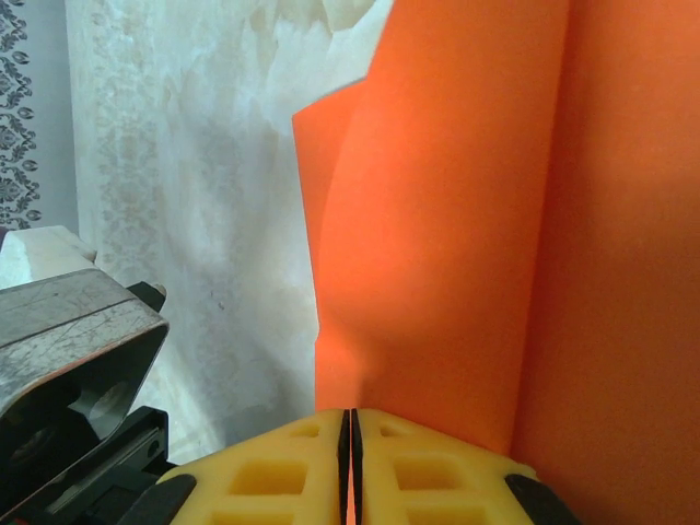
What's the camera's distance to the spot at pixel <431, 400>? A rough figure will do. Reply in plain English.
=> The scene depth at the spot at pixel <431, 400> is 8 centimeters.
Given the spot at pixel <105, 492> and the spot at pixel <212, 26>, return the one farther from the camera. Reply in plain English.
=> Between the spot at pixel <105, 492> and the spot at pixel <212, 26>, the more distant from the lens is the spot at pixel <212, 26>.
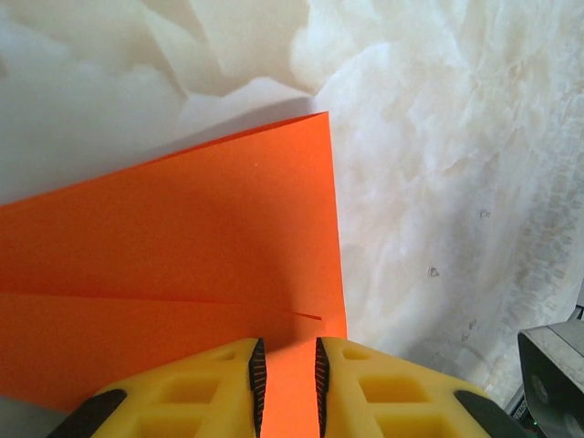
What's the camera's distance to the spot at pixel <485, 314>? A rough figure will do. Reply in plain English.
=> The scene depth at the spot at pixel <485, 314> is 23 centimeters.
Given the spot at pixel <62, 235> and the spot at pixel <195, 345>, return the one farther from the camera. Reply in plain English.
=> Between the spot at pixel <62, 235> and the spot at pixel <195, 345>, the more distant from the lens is the spot at pixel <195, 345>.
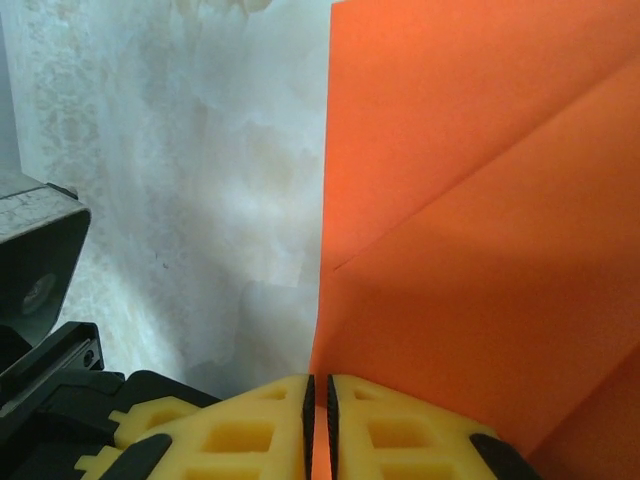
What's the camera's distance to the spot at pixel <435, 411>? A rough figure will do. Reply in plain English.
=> The scene depth at the spot at pixel <435, 411> is 7 centimeters.
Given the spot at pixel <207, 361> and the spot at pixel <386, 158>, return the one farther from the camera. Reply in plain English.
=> Between the spot at pixel <207, 361> and the spot at pixel <386, 158>, the more distant from the lens is the spot at pixel <207, 361>.
